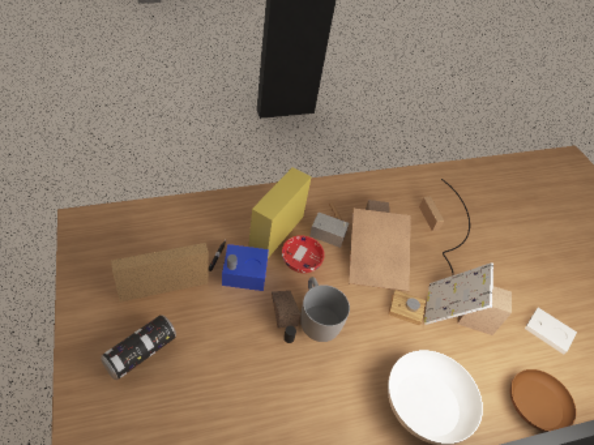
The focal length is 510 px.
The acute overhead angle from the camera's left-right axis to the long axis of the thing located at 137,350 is 45 deg.
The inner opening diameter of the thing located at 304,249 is 8.9 centimeters.
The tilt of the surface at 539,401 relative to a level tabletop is 0 deg.
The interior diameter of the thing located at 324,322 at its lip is 8.7 centimeters.
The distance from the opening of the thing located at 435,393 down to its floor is 4.4 centimeters.
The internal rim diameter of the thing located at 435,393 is 16.3 centimeters.
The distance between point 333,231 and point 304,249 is 7.7 centimeters.
